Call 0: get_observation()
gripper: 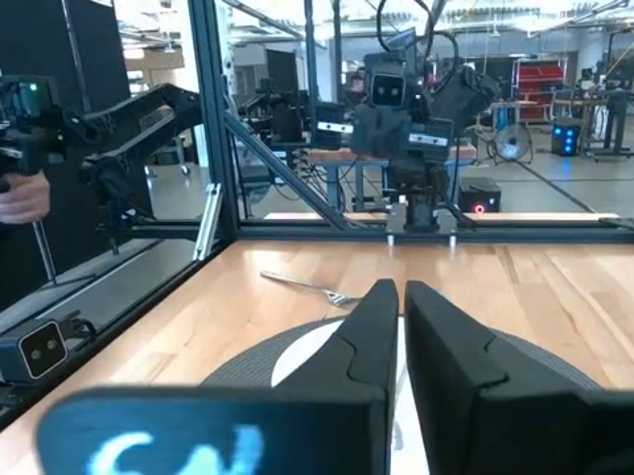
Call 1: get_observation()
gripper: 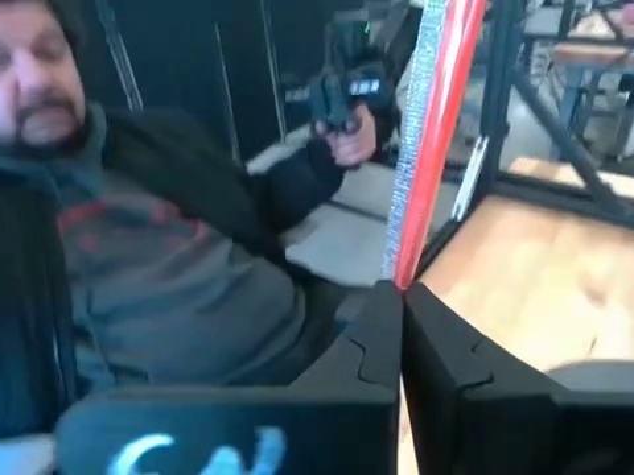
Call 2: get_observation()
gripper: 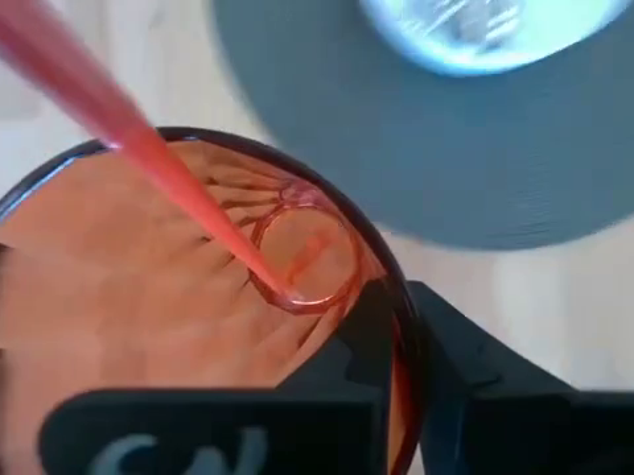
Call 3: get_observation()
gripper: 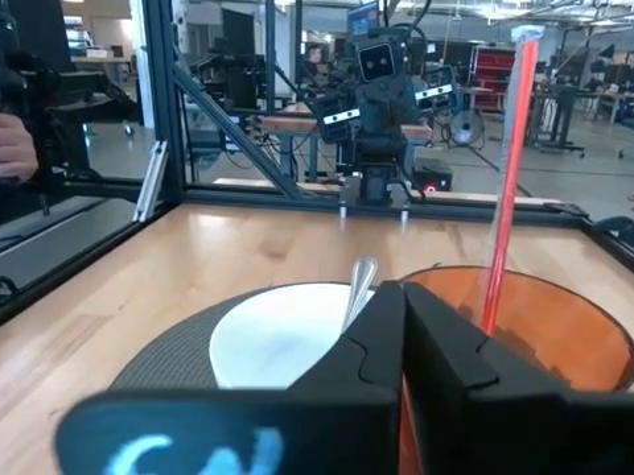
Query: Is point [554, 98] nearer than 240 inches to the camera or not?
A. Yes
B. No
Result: A.
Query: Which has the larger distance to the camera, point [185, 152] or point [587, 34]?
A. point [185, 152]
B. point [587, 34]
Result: B.
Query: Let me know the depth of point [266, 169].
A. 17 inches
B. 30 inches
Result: B.
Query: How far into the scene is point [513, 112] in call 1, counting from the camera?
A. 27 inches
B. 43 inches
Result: A.
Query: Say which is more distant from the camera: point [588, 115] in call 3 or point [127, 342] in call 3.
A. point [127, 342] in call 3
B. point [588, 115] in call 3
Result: B.
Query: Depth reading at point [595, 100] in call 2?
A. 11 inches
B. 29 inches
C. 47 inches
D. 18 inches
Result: A.
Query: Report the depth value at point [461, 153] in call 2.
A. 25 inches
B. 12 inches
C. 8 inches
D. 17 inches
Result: B.
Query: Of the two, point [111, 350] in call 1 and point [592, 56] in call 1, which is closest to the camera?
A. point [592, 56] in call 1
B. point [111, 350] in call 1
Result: B.
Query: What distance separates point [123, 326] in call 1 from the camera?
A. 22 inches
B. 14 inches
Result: A.
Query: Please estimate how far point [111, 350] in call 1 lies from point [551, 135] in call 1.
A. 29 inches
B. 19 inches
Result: A.
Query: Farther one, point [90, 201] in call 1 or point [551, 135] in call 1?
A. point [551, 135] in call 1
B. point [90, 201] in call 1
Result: A.
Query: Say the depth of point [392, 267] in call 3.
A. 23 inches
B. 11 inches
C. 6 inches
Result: A.
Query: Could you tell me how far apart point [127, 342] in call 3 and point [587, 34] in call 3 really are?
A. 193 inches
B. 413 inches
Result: A.
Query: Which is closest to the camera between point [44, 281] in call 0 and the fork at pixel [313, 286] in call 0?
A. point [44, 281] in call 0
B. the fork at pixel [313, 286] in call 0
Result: B.
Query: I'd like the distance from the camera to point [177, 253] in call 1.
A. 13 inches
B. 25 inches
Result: B.
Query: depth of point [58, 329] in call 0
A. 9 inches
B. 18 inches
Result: B.
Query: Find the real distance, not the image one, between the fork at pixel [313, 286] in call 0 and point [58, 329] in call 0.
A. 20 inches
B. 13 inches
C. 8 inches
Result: B.
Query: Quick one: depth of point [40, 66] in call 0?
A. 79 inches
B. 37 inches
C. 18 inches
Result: A.
